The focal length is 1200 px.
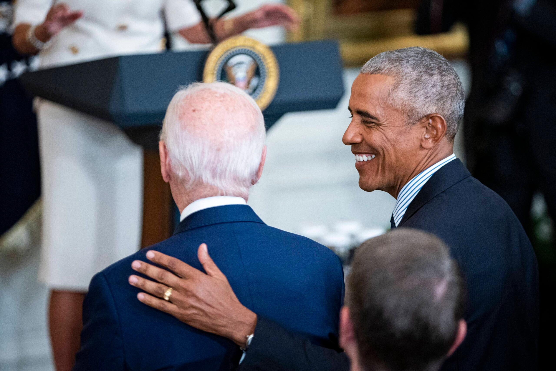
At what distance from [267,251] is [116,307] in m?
0.39

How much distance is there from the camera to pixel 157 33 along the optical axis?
4937 mm

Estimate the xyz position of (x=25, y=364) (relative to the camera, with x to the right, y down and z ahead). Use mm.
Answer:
(-1466, 1039, 6953)

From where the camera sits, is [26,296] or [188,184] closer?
[188,184]

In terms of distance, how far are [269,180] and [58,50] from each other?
3717 millimetres

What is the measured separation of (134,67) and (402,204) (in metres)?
1.03

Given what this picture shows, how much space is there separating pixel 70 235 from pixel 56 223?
92 millimetres

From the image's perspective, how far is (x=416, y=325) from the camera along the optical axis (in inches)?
68.9

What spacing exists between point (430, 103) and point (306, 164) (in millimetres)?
5138

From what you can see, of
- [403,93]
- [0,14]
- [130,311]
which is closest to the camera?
[130,311]

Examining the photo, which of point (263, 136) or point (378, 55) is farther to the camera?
point (378, 55)

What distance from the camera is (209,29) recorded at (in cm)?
448

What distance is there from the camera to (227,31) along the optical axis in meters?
4.93

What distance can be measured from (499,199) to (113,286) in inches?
45.4

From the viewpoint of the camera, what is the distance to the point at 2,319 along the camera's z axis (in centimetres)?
695

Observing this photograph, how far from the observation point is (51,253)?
475 cm

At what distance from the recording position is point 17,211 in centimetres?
621

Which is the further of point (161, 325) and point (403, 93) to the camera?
point (403, 93)

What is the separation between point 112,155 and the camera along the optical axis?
193 inches

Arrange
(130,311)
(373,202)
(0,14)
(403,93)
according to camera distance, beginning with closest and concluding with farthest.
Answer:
(130,311) < (403,93) < (0,14) < (373,202)

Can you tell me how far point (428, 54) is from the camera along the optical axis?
3303 mm

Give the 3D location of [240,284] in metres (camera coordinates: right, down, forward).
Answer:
(-0.08, 0.22, 2.65)

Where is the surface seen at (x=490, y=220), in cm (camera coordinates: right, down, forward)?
(54, 9, 302)
